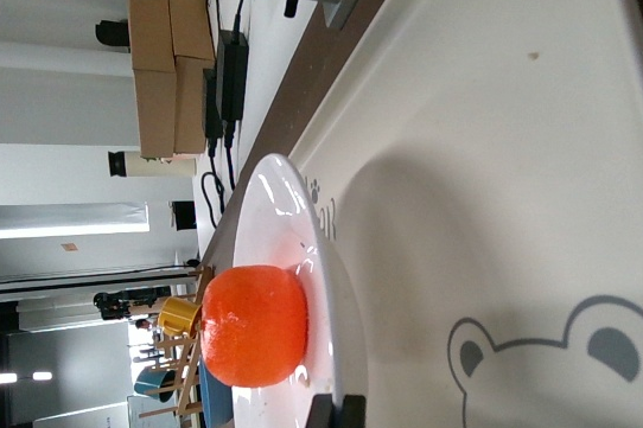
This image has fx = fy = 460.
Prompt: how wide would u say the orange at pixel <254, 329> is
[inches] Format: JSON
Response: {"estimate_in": 2.2}

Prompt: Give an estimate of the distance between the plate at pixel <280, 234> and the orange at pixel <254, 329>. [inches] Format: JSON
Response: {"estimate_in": 2.5}

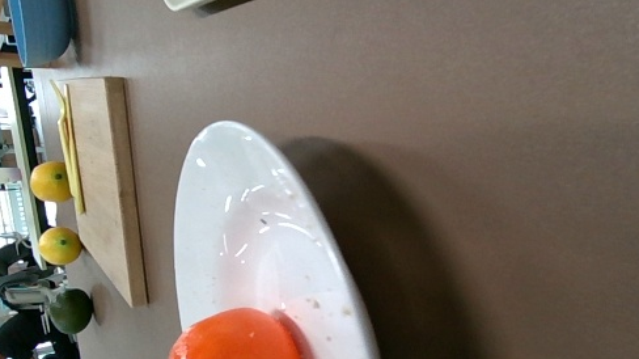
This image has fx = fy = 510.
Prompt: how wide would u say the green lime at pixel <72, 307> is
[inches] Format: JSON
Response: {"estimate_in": 2.8}

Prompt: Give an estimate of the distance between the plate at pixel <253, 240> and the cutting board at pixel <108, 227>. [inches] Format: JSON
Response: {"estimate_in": 15.8}

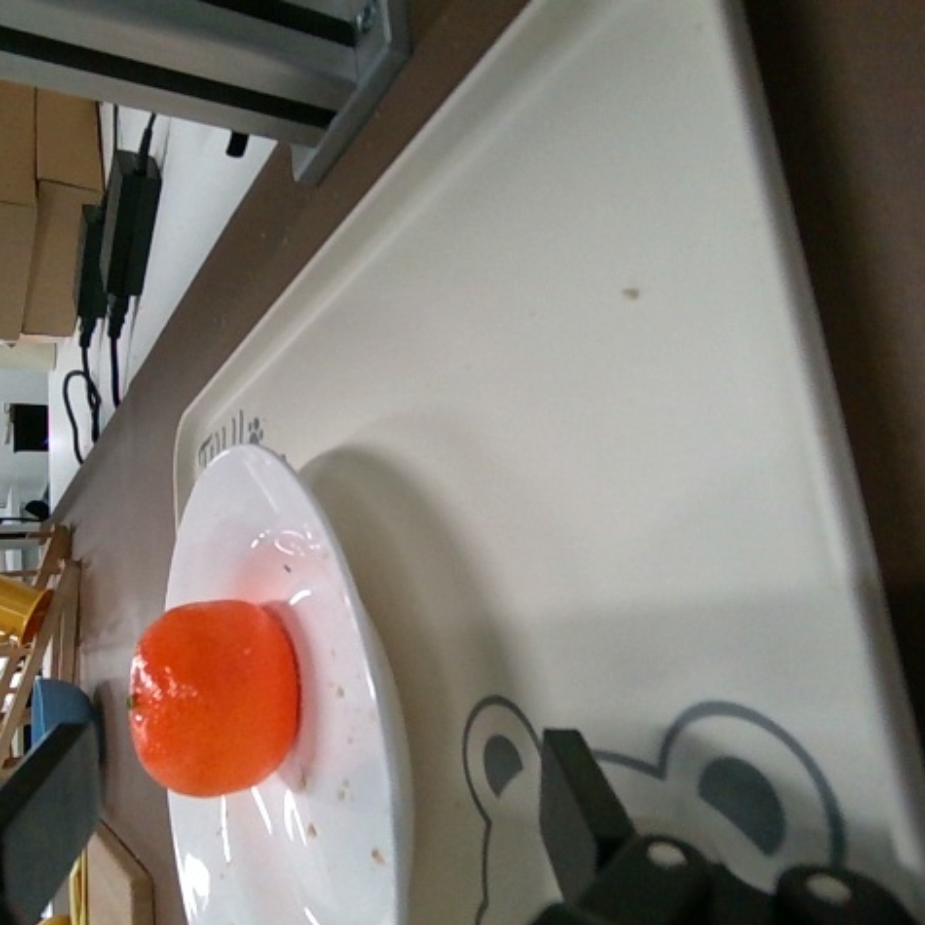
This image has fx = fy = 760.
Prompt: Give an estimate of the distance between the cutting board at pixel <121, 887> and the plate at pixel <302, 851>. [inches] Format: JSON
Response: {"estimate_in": 15.0}

